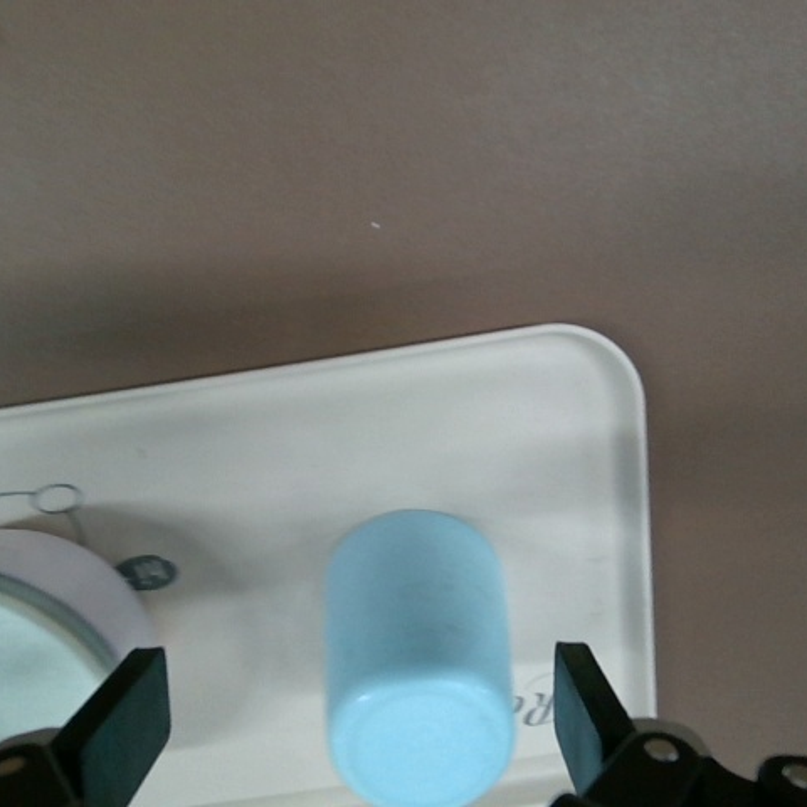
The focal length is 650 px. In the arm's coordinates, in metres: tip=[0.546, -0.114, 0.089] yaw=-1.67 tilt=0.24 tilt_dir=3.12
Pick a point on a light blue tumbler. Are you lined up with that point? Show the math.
Light blue tumbler: pixel (417, 664)
Spot straight below the gripper: (373, 493)
Offset right in the picture ~ 0.014 m
Offset up in the picture ~ -0.018 m
Picture right, in the arm's axes = (cos(yaw), sin(yaw)) = (cos(-1.67), sin(-1.67)) = (-0.099, -0.995)
Picture up, in the arm's axes = (-sin(yaw), cos(yaw)) = (0.995, -0.099)
Move = offset right * picture right + offset up * picture up = 0.014 * (-0.099, -0.995) + (-0.018) * (0.995, -0.099) = (-0.019, -0.012) m
New position = tip + move = (0.546, -0.114) + (-0.019, -0.012) = (0.527, -0.126) m
Distance to move = sqrt((-0.019)**2 + (-0.012)**2) = 0.022 m
Lined up (within 0.02 m)? 0.022 >= 0.02, so no
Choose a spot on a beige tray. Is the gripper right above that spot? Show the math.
Beige tray: pixel (601, 437)
Spot straight below the gripper: (373, 493)
Offset right in the picture ~ 0.087 m
Offset up in the picture ~ 0.020 m
Picture right, in the arm's axes = (cos(yaw), sin(yaw)) = (cos(-1.67), sin(-1.67)) = (-0.099, -0.995)
Picture up, in the arm's axes = (-sin(yaw), cos(yaw)) = (0.995, -0.099)
Move = offset right * picture right + offset up * picture up = 0.087 * (-0.099, -0.995) + 0.020 * (0.995, -0.099) = (0.011, -0.089) m
New position = tip + move = (0.546, -0.114) + (0.011, -0.089) = (0.557, -0.203) m
Distance to move = sqrt(0.011**2 + (-0.089)**2) = 0.090 m
Lined up (within 0.02 m)? 0.090 >= 0.02, so no
